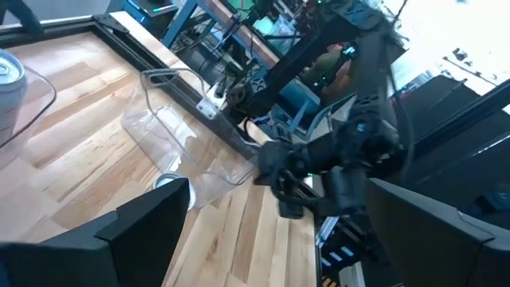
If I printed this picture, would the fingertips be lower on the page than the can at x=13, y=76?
yes
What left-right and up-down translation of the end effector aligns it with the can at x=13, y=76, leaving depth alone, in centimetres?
25.2 centimeters left and 3.3 centimeters up
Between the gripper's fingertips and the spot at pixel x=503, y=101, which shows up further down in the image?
the gripper's fingertips
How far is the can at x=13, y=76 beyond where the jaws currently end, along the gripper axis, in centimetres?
16.4 centimeters
